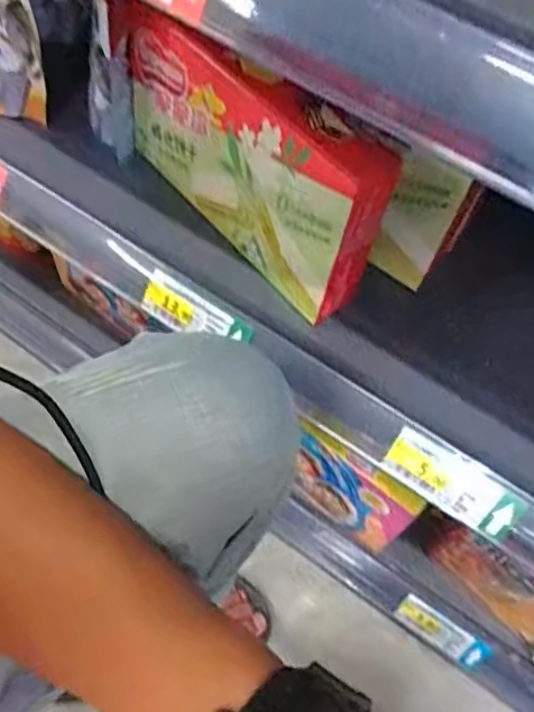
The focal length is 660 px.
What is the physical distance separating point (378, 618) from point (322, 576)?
8.2 centimetres

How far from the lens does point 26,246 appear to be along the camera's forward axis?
83.1cm

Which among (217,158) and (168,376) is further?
(217,158)

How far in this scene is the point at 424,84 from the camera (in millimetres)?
279

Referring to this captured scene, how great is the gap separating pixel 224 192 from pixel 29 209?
0.194 metres

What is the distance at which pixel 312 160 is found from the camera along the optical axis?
15.98 inches

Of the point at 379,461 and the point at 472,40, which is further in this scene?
the point at 379,461

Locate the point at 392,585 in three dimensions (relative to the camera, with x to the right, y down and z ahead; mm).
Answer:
(132, 244, 689)

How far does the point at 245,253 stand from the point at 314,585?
0.483 meters

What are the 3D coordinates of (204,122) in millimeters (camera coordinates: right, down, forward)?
(-45, -164, 472)

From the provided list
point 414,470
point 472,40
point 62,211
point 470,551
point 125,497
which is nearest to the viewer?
point 472,40

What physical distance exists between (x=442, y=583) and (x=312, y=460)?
19.4 centimetres

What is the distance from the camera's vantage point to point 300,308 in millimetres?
486

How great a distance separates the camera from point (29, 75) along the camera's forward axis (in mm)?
548

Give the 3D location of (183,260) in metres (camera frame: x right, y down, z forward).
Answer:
(-0.067, -0.076, 0.527)

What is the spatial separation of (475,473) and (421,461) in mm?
36

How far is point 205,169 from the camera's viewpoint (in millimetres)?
503

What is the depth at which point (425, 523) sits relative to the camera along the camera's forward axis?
2.165 ft

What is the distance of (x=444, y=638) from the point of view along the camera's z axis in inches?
26.77

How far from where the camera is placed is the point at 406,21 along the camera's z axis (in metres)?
0.269

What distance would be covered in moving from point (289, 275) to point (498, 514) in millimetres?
219

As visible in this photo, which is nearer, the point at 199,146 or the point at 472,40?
the point at 472,40

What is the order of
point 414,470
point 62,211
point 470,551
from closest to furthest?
1. point 414,470
2. point 62,211
3. point 470,551
